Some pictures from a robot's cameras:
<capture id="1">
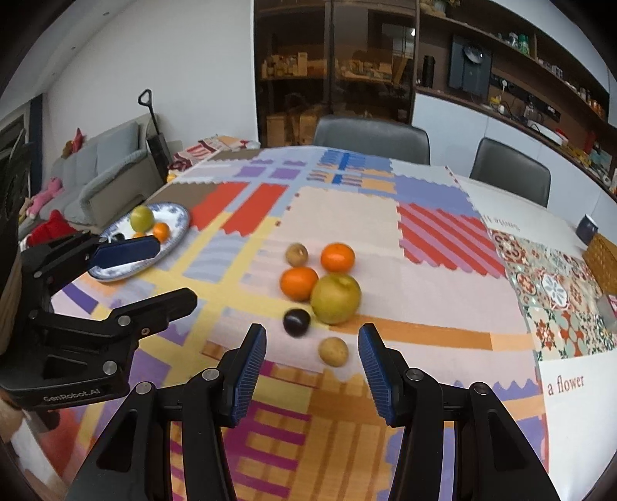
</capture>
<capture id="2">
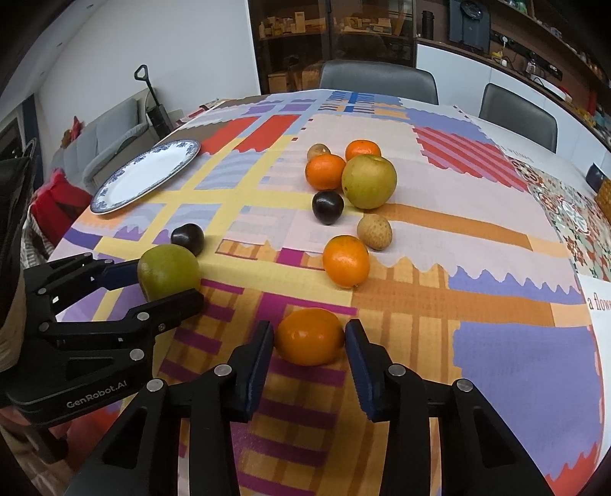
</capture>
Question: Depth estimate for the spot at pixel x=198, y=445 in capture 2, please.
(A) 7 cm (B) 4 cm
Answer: B

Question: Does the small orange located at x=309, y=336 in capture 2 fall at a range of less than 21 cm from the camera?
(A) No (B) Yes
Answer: B

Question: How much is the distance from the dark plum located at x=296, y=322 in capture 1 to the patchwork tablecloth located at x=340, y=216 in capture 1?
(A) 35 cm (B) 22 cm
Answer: B

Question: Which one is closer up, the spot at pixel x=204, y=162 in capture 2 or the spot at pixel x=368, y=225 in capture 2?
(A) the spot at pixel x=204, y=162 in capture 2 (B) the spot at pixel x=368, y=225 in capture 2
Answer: B

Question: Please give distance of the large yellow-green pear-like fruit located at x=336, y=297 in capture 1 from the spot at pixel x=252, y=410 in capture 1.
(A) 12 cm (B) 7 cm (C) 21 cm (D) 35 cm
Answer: A

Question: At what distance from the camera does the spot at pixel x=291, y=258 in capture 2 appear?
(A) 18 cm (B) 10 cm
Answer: A

